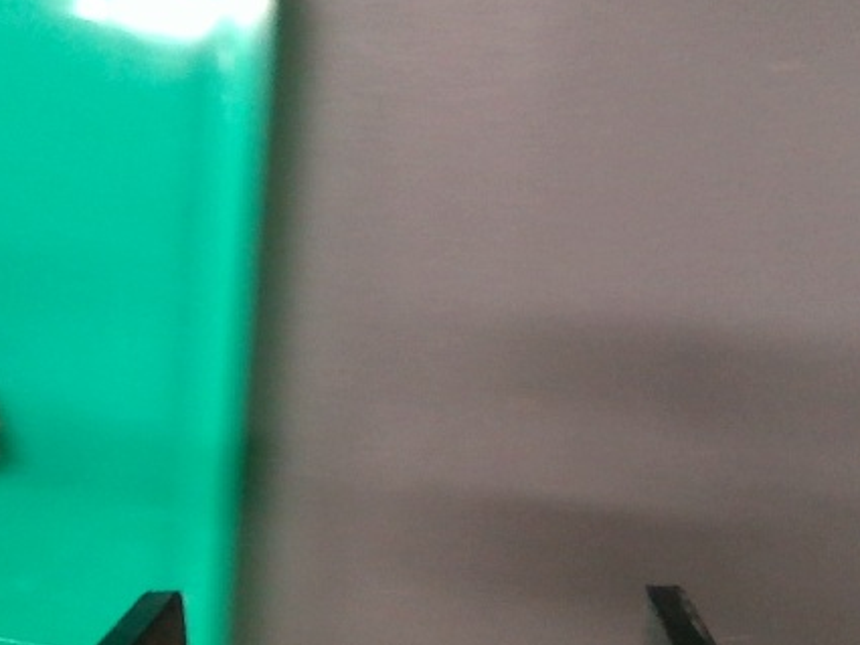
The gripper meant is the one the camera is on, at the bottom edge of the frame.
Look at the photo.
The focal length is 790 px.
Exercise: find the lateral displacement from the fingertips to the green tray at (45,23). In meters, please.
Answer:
About 0.143 meters left, I think.
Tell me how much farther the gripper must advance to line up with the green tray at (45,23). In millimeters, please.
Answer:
132 millimeters from the fingertips.
